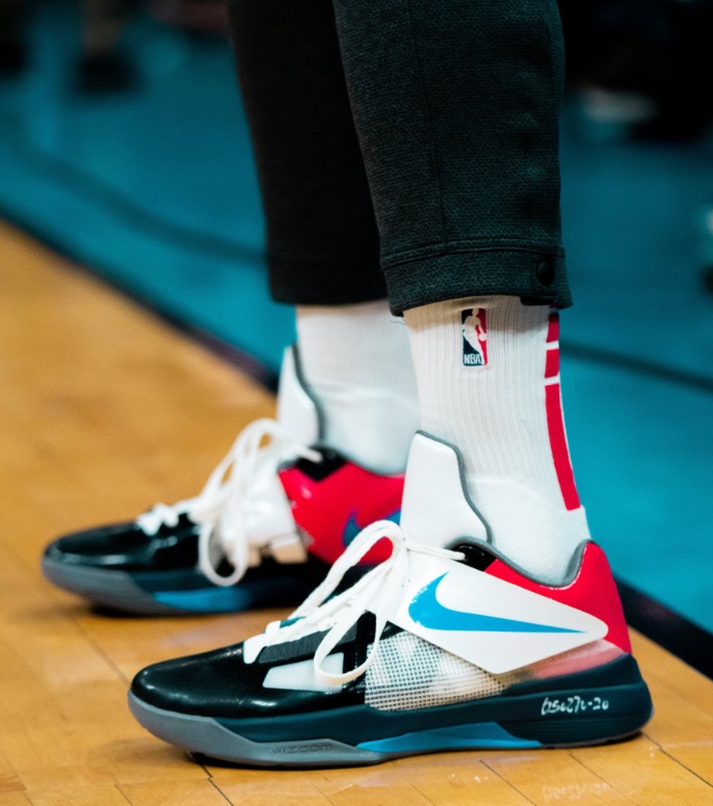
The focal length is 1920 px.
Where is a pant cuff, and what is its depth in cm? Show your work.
Position in the image: (477, 275)
Edge pixels: (386, 277), (564, 273)
Apparent size = √((564 - 386)² + (277 - 273)²) = 178 px
Real size ≈ 10.2 cm
Depth = focal length × real size / apparent size = 1920 × 10.2 / 178 = 110.0 cm
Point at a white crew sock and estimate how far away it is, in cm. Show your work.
Position in the image: (503, 421)
Edge pixels: (461, 300), (557, 581)
Apparent size = √((557 - 461)² + (581 - 300)²) = 297 px
Real size ≈ 18.0 cm
Depth = focal length × real size / apparent size = 1920 × 18.0 / 297 = 116.4 cm
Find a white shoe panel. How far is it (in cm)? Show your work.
Position in the image: (487, 616)
Edge pixels: (402, 595), (602, 637)
Apparent size = √((602 - 402)² + (637 - 595)²) = 204 px
Real size ≈ 12.3 cm
Depth = focal length × real size / apparent size = 1920 × 12.3 / 204 = 115.8 cm
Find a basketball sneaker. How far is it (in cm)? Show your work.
Position in the image: (412, 653)
Edge pixels: (129, 703), (619, 616)
Apparent size = √((619 - 129)² + (703 - 616)²) = 498 px
Real size ≈ 30.2 cm
Depth = focal length × real size / apparent size = 1920 × 30.2 / 498 = 116.4 cm
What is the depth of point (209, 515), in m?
1.393
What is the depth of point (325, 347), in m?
1.373
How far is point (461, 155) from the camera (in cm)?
109.2
